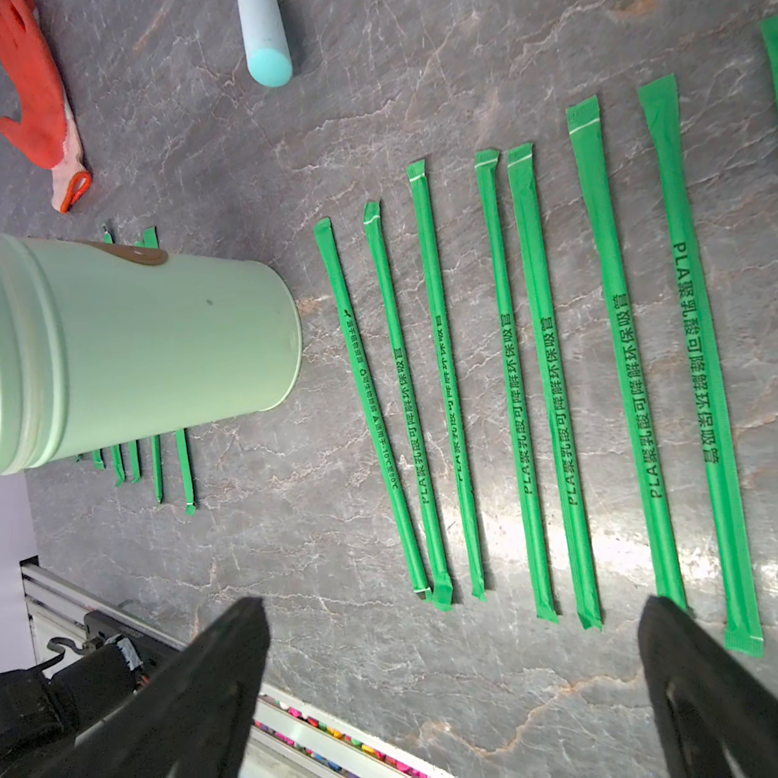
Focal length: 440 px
teleop check: sideways distance from claw to the mint-green cup? Reply in plain English. -> Best guess: 16.8 centimeters left.
what's the forward distance to the mint-green cup from the fingertips along the approach axis
Reply in plain English. -> 11.8 centimeters ahead.
For alignment with the mint-green cup, how much vertical motion in the tool frame does the gripper need? Reply in plain English. -> Approximately 1.0 centimeters up.
